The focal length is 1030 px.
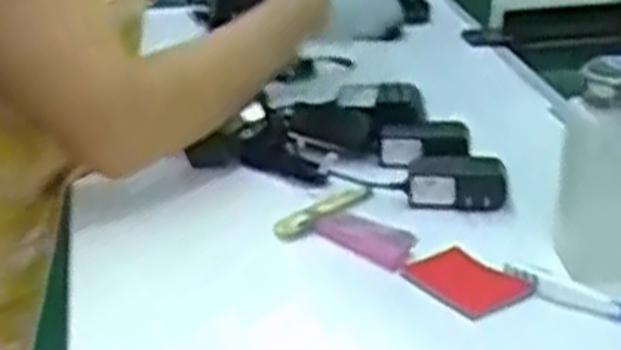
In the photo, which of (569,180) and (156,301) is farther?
(156,301)

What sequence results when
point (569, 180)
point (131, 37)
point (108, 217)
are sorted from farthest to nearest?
point (131, 37), point (108, 217), point (569, 180)

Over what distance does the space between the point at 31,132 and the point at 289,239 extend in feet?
0.797

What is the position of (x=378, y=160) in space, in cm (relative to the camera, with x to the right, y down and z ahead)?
(5.5, -1.1, 82.7)

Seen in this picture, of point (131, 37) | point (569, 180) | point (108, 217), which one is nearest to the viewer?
point (569, 180)

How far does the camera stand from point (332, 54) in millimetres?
1029

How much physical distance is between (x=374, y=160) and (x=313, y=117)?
2.67 inches

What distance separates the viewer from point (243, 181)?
0.785 metres

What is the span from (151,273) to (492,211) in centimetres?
26.4

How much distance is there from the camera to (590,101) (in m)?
0.615

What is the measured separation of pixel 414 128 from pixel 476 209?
0.107m

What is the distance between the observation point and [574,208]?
0.648m

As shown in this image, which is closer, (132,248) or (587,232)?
(587,232)

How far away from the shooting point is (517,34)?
3.917 feet

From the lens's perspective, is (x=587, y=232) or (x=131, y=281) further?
(x=131, y=281)

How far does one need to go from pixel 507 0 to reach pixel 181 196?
567 millimetres

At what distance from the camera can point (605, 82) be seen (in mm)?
608

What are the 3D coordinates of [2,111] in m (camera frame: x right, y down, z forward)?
(-0.232, -0.047, 0.775)

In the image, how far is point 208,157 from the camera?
2.726ft

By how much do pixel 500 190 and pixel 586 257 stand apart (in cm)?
10.5

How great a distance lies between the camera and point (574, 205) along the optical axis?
64.7 centimetres

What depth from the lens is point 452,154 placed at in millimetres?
814

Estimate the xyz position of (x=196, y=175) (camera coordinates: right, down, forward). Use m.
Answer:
(-0.092, 0.001, 0.827)
